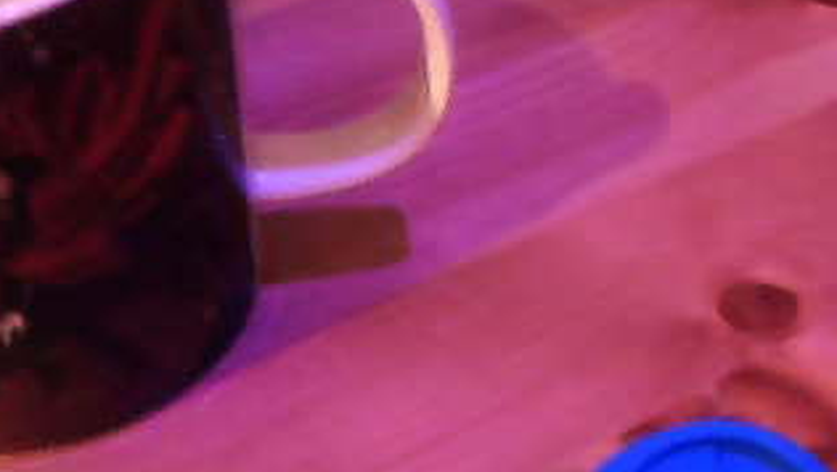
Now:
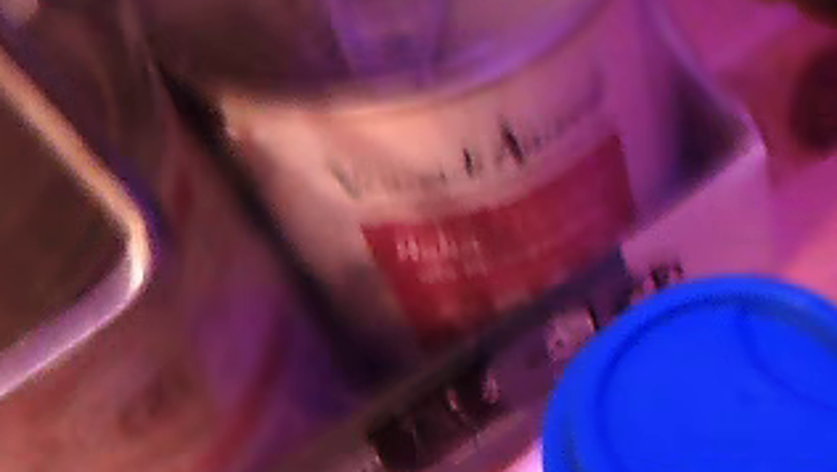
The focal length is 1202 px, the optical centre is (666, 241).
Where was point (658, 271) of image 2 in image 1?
out of view
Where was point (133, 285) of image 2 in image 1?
out of view
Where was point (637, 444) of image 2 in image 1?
moved
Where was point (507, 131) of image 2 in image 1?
out of view
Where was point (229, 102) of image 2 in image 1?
out of view
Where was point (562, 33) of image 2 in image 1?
out of view
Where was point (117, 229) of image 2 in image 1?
out of view
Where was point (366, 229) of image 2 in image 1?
out of view
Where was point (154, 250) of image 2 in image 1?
out of view
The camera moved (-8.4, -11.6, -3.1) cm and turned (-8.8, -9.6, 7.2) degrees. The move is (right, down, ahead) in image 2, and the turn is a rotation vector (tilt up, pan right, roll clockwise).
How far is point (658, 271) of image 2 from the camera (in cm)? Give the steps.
In image 1: out of view, so can't triangulate
Estimated depth ~ 27.1 cm
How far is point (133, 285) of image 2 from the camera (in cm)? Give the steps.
In image 1: out of view, so can't triangulate
Estimated depth ~ 18.1 cm
